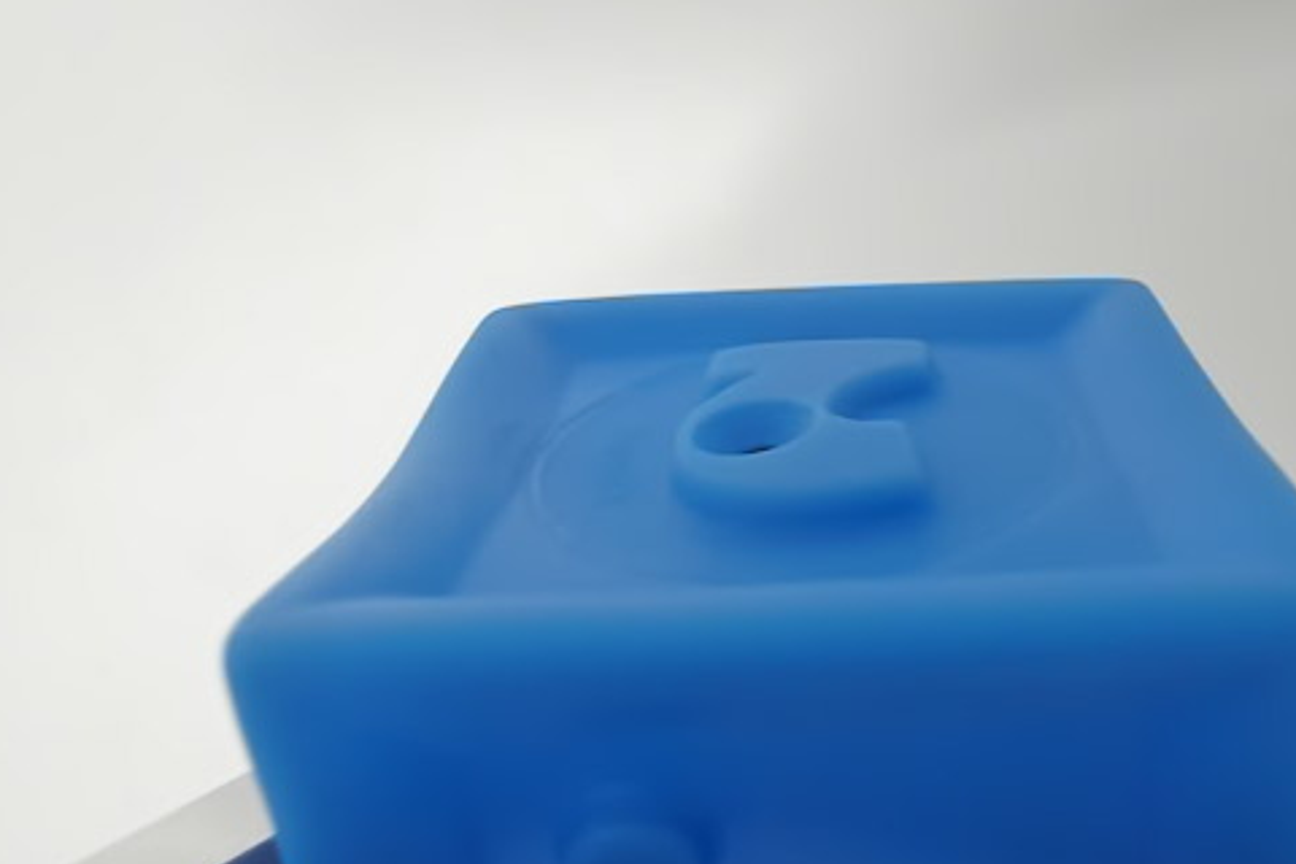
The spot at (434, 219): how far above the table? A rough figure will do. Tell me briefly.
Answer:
It's 0 millimeters up.
